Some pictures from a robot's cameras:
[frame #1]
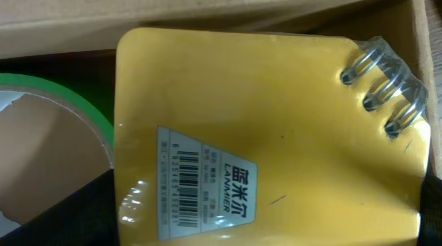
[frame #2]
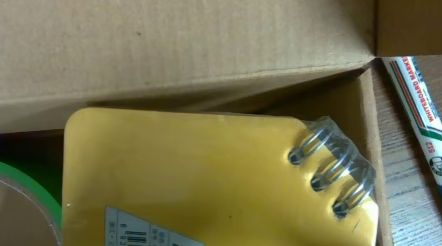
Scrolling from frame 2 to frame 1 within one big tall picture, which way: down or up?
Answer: Down.
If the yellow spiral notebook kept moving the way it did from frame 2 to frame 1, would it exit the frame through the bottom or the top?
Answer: The top.
